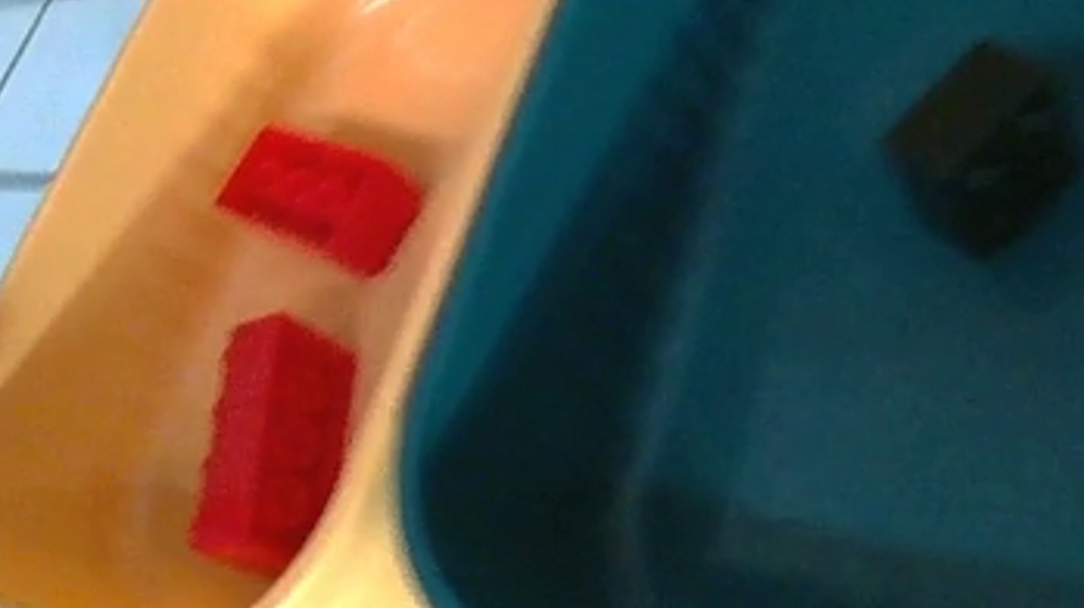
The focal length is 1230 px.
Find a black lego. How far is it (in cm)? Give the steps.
Location: (982, 141)
Endpoints: (922, 218), (1060, 79)
Apparent span = √((1060 − 922)² + (218 − 79)²) = 196 px
Physical span ≈ 4.0 cm
Distance = focal length × physical span ÷ apparent span = 1230 × 4.0 ÷ 196 = 25.1 cm
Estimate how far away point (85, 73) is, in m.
0.52
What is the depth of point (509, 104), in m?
0.27
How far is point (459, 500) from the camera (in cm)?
24.4
